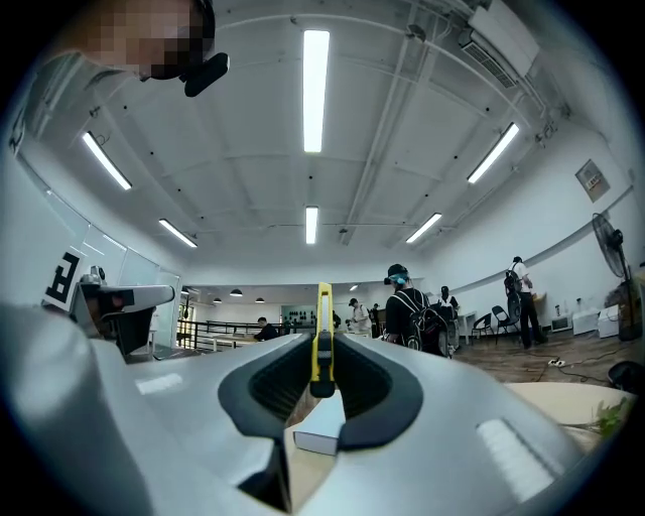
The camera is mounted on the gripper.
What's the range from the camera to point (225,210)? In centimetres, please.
332.7 centimetres
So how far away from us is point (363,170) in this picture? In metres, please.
2.583 metres
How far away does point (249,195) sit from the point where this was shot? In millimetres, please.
3054 millimetres
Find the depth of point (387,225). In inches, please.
147.5 inches
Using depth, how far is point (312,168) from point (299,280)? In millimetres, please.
2915 millimetres
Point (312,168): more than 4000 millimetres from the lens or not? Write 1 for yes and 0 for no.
0
